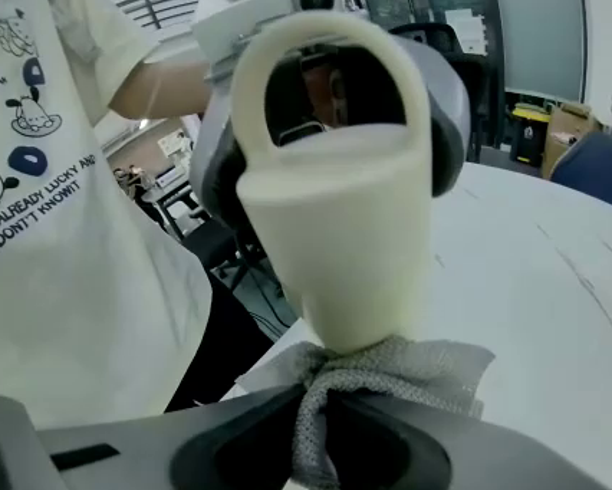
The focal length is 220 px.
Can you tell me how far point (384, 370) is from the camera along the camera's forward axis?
87 millimetres

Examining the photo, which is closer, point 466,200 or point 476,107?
point 466,200

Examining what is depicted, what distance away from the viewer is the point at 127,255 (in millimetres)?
172

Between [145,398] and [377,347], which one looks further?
[145,398]

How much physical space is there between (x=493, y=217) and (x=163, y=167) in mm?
2466

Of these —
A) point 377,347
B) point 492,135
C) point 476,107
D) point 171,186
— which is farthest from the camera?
point 492,135

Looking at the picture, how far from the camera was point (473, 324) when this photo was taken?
166 millimetres

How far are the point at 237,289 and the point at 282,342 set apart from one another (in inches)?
54.34

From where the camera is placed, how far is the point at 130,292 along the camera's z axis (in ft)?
0.530

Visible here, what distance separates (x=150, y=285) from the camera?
0.589 feet

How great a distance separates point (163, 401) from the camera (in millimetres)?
148

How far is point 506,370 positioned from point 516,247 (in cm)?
16.9

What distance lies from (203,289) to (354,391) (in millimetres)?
215

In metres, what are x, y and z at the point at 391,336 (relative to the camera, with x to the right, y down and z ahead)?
(0.042, 0.045, 0.095)

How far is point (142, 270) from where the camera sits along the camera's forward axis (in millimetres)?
179

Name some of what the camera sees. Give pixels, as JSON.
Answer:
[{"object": "grey mesh cloth", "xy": [372, 380]}, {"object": "container", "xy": [342, 223]}]

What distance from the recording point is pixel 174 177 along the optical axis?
185.7 cm

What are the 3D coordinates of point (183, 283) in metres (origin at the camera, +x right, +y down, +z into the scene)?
(-0.134, 0.039, 0.216)
